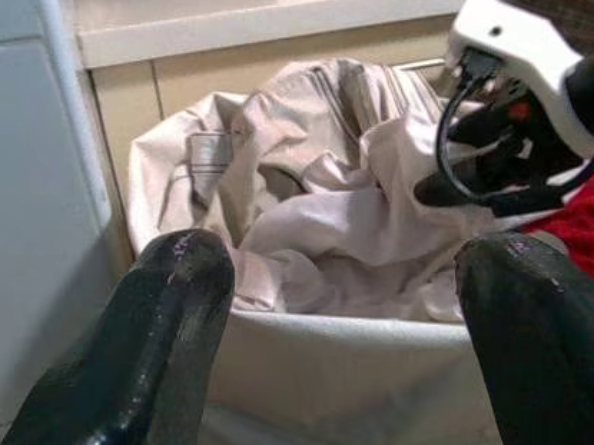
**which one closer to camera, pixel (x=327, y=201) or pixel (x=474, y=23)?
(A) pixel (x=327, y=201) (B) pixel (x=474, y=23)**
B

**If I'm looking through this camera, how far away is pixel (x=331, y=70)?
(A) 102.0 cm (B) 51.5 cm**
B

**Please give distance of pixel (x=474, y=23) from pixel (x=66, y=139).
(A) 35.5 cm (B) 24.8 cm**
B

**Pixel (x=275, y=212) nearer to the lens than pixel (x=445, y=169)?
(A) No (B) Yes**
A

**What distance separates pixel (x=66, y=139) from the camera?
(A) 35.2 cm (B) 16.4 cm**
A

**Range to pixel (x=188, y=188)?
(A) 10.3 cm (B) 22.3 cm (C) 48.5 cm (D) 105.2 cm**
C

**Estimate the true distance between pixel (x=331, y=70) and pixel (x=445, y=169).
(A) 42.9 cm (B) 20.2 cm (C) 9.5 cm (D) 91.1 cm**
B

